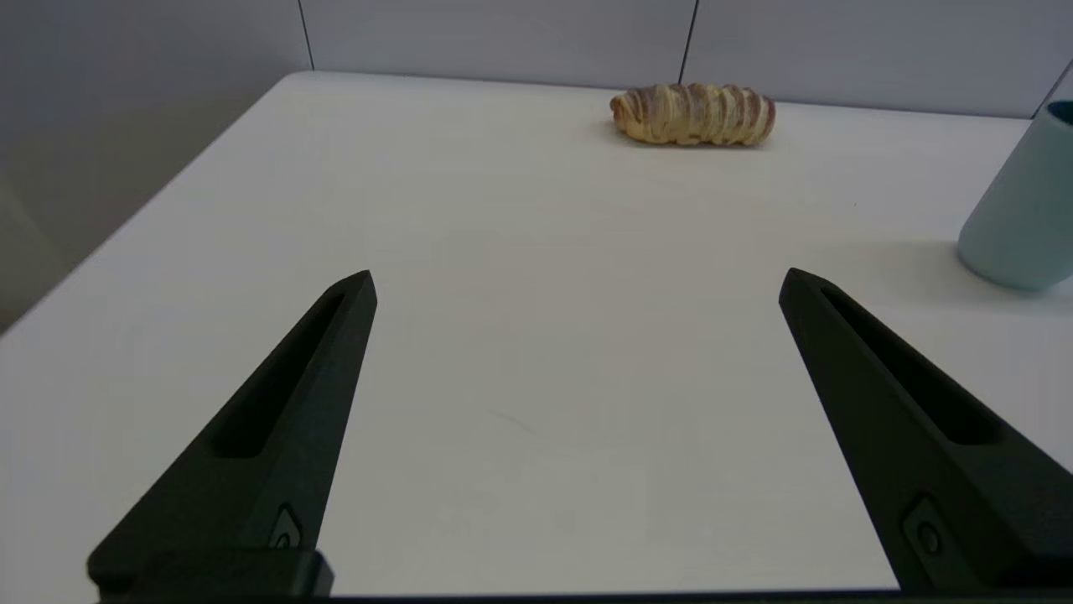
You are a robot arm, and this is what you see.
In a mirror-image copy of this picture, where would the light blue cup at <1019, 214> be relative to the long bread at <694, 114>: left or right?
left
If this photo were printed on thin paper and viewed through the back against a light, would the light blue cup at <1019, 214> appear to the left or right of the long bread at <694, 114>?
left
